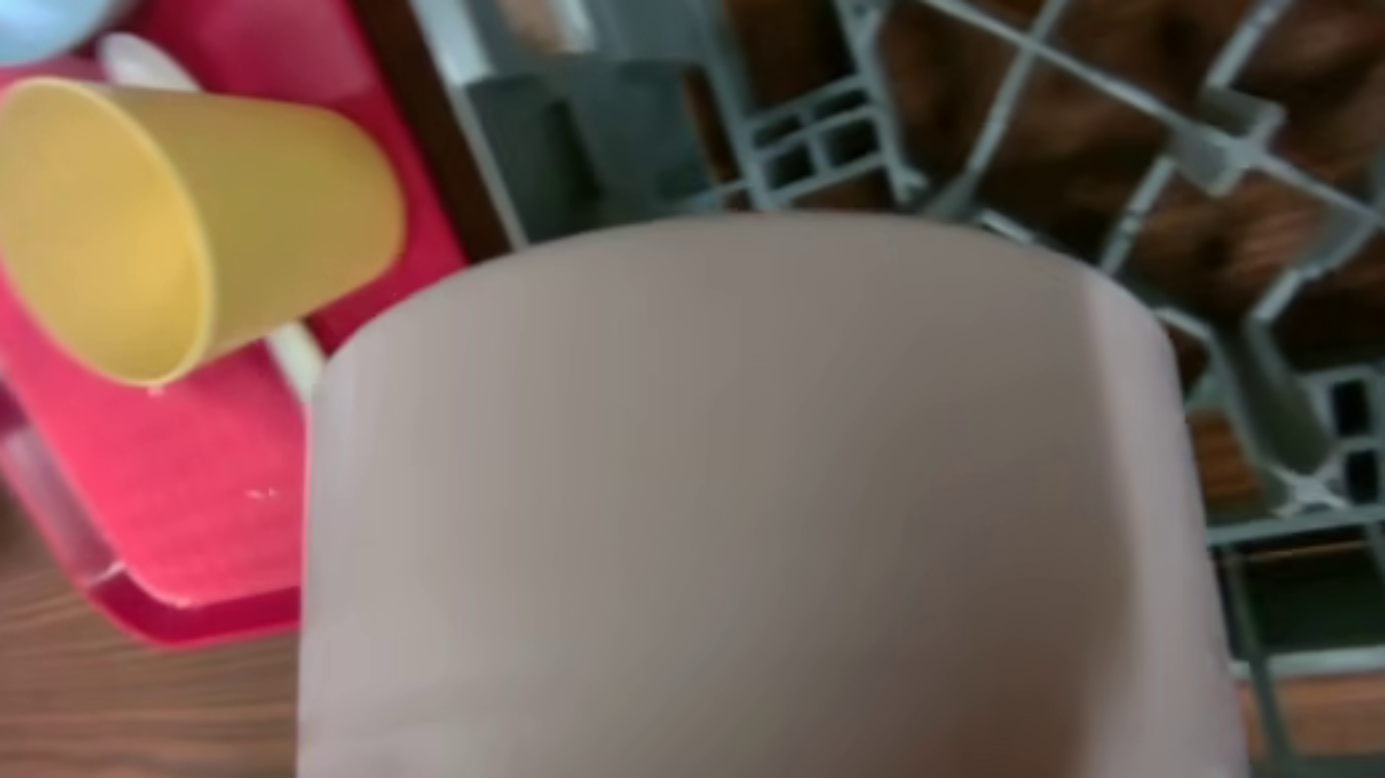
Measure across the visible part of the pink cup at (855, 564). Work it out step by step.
Real size ≈ 7.4 cm
Edge pixels: (307, 564), (1210, 564)
Apparent size = 1210 − 307 = 903 px
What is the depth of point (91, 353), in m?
0.234
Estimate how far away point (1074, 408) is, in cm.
6.3
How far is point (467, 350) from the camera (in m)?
0.061
